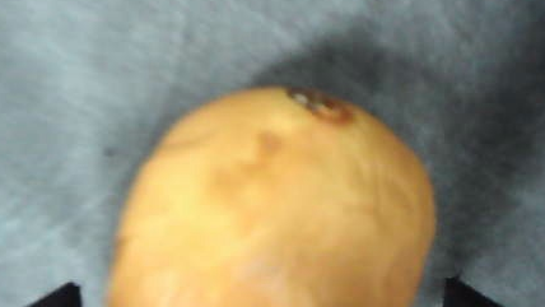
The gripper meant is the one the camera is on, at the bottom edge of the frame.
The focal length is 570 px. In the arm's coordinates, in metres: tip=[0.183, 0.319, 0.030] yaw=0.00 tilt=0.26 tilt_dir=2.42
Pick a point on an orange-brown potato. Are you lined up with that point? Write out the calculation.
Orange-brown potato: pixel (278, 222)
Going straight down, the gripper lands at: (265, 300)
Gap right in the picture ≈ 0.009 m
Gap up in the picture ≈ 0.031 m
Picture right, in the arm's axes = (cos(yaw), sin(yaw)) = (cos(0.00), sin(0.00)) = (1.000, 0.000)
Picture up, in the arm's axes = (-sin(yaw), cos(yaw)) = (0.000, 1.000)
Move = gap right × picture right + gap up × picture up = 0.009 × (1.000, 0.000) + 0.031 × (0.000, 1.000) = (0.009, 0.031) m
Goal = tip + move = (0.183, 0.319) + (0.009, 0.031) = (0.192, 0.350) m
Distance to move = √(0.009² + 0.031²) = 0.032 m
Lined up (within 0.02 m)? 0.032 ≥ 0.02, so no
